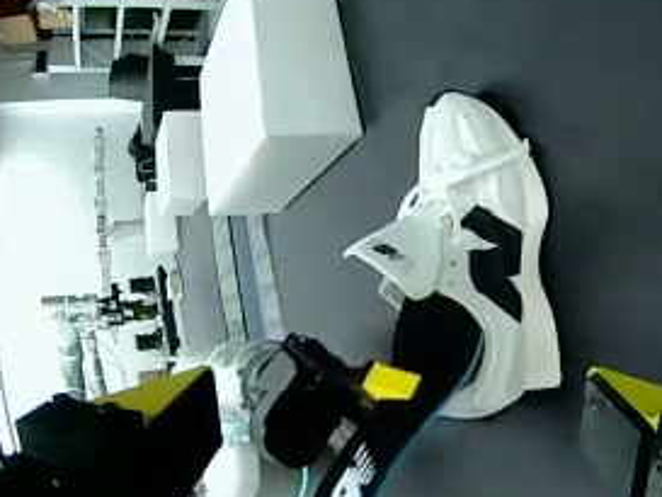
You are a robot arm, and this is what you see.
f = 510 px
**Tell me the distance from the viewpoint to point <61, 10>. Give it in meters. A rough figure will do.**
3.83 m

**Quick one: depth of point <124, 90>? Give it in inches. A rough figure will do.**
174 in

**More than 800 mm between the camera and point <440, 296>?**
no

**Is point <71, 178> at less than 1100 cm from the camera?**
yes

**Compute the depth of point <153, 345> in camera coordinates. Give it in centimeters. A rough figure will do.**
425 cm

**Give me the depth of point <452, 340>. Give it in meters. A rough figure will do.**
0.39 m

